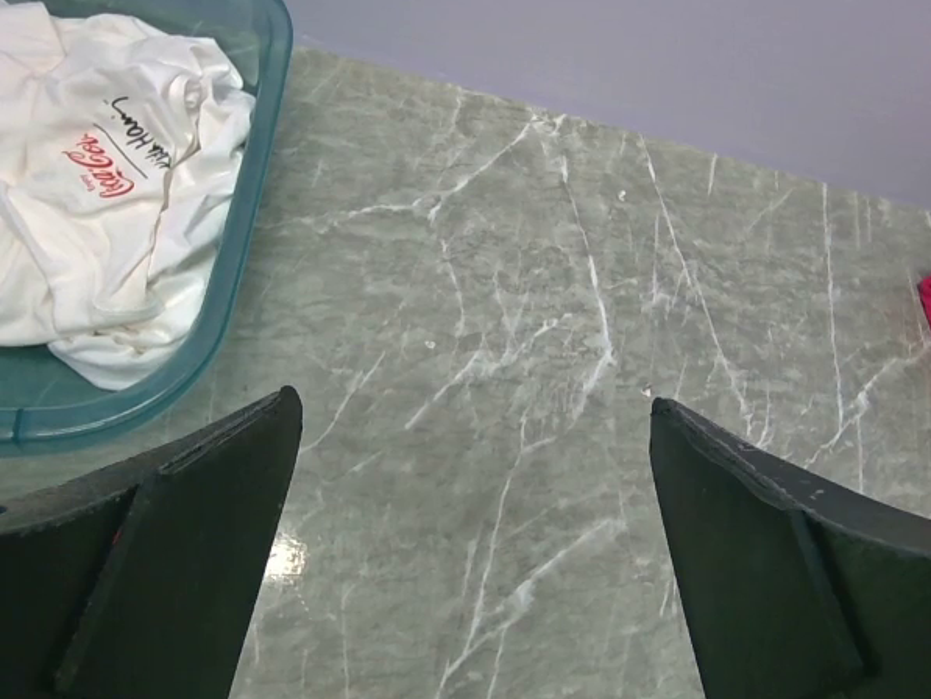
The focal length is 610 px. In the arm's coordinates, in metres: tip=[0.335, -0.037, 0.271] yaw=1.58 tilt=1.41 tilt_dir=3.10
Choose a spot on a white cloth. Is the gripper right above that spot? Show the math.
White cloth: at (127, 114)
Going straight down, the gripper lands at: (346, 569)
Offset right in the picture: about -0.178 m
Offset up in the picture: about 0.245 m
Picture right, in the arm's axes = (cos(yaw), sin(yaw)) = (cos(1.58), sin(1.58)) = (-0.009, 1.000)
Picture up, in the arm's axes = (-sin(yaw), cos(yaw)) = (-1.000, -0.009)
Move = offset right * picture right + offset up * picture up = -0.178 * (-0.009, 1.000) + 0.245 * (-1.000, -0.009) = (-0.243, -0.180) m
Goal = tip + move = (0.335, -0.037) + (-0.243, -0.180) = (0.092, -0.217) m
Distance to move = sqrt((-0.243)^2 + (-0.180)^2) = 0.302 m
Lined up (within 0.02 m)? 0.302 >= 0.02, so no
